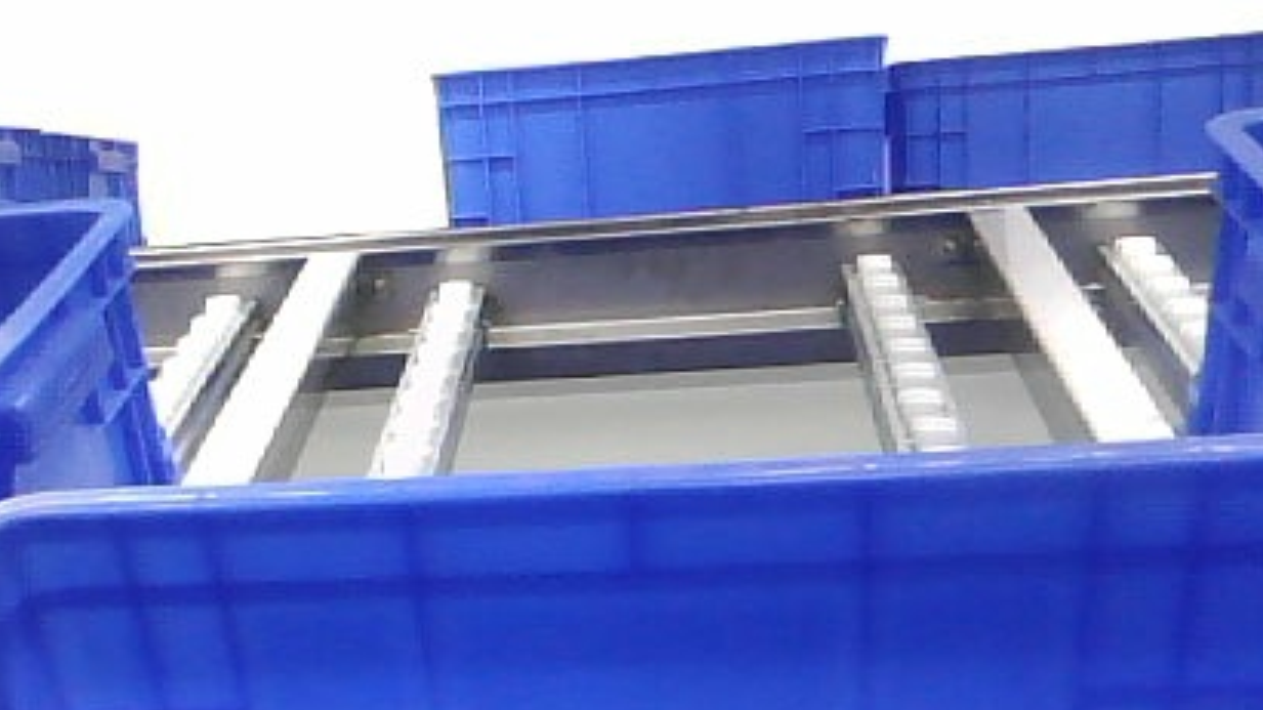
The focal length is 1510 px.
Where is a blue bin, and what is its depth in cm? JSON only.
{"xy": [739, 127], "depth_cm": 145.0}
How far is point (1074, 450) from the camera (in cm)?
44.5
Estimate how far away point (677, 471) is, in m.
0.462
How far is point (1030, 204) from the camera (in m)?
1.081
